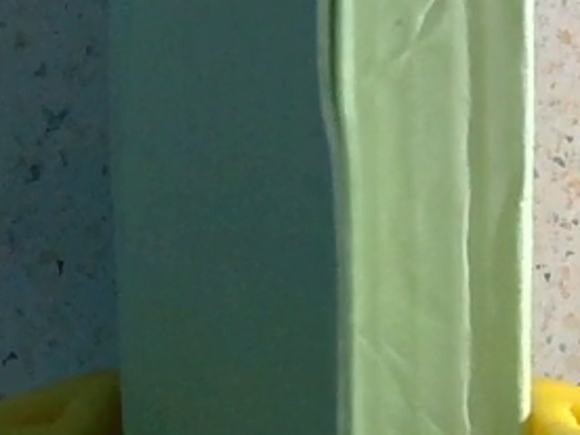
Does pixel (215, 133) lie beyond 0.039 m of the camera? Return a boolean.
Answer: true
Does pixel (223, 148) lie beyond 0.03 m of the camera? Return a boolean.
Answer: true
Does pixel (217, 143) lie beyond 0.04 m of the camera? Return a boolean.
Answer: true
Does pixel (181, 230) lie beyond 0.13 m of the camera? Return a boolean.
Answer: false
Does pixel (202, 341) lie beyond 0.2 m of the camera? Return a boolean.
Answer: false
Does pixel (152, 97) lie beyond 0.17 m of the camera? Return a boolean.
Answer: false
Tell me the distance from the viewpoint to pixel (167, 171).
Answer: around 0.071 m
